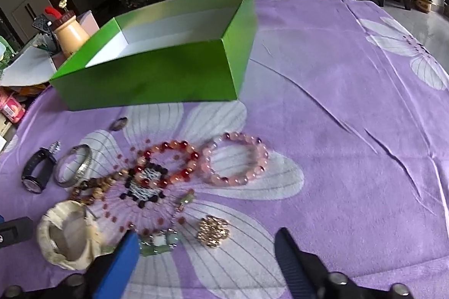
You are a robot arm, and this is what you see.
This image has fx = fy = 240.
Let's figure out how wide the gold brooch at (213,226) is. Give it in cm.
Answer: 2.5 cm
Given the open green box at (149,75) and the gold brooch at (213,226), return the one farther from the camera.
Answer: the open green box
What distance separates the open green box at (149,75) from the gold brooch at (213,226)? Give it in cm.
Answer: 17.6 cm
